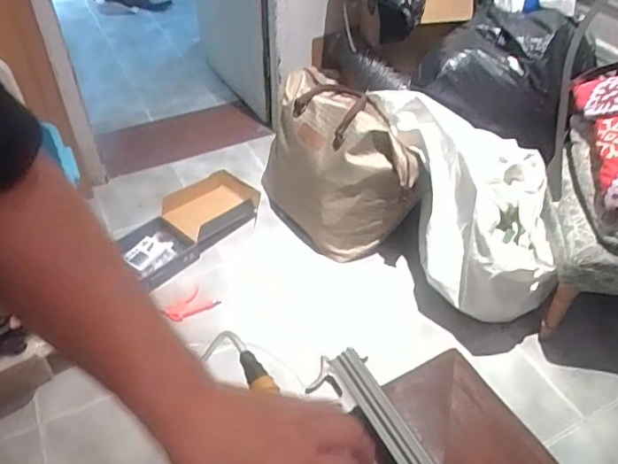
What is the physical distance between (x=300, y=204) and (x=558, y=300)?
80.2 centimetres

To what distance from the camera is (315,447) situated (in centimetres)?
38.0

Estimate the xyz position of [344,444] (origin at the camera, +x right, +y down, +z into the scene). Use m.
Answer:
(0.026, 0.154, 0.390)

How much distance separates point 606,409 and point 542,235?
1.507 ft

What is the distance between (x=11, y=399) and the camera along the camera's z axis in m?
1.302

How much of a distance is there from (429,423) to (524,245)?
37.20 inches

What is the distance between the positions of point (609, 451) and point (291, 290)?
3.080 feet

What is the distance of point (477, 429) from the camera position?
1.696 feet

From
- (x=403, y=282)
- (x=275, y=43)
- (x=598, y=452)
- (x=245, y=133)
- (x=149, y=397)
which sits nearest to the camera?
(x=149, y=397)

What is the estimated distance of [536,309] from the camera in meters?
1.475

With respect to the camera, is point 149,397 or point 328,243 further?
point 328,243

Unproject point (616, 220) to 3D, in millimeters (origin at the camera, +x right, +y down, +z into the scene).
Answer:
(669, -24, 1167)

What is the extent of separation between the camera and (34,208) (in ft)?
1.069

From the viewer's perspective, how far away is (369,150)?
1.495 meters

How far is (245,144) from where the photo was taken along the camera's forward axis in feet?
6.804

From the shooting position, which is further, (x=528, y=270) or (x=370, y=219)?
(x=370, y=219)

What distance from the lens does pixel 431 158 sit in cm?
144.2

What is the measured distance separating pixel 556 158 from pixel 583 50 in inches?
11.53

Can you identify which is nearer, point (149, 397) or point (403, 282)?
point (149, 397)

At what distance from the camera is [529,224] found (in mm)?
1394

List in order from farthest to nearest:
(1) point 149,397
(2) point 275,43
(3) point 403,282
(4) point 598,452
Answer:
(2) point 275,43
(3) point 403,282
(4) point 598,452
(1) point 149,397

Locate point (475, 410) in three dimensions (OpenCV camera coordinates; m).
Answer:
(0.164, 0.177, 0.531)

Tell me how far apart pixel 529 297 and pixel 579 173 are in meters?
0.348
